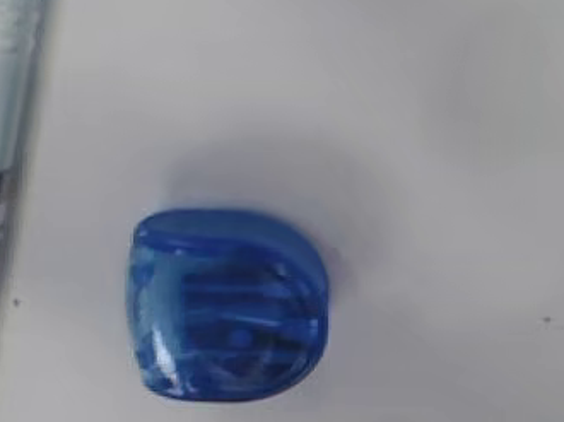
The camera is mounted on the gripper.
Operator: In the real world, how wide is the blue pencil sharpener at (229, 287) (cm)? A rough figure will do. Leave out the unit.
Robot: 4
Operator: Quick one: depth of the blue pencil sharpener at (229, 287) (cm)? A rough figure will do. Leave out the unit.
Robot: 16
